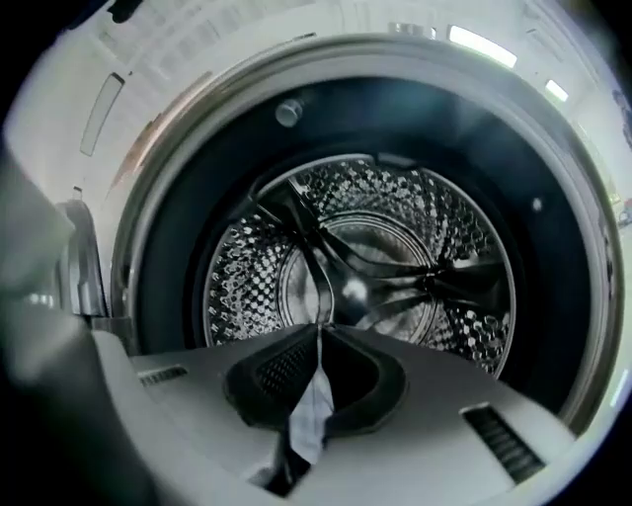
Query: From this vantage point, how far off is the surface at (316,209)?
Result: 450 millimeters
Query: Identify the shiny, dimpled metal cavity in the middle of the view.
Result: It is the drum of a washing machine.
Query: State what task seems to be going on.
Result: The gripper seems to be loading or unloading a washing machine.
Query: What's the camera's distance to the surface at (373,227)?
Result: 470 millimeters
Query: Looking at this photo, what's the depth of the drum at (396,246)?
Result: 441 millimeters
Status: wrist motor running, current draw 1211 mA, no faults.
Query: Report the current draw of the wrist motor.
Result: 1211 mA
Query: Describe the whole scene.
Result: A wide-angle camera looks into the open front of a front-loading washing machine, with a metal drum framed by a dark ring and a silvery rim. In the foreground, a pale gripper body with black fingers reaches toward the opening, and a pale, thin, cloth-like strip is visible at the fingers. The machine's surroundings are white, with bright lights at the upper right.
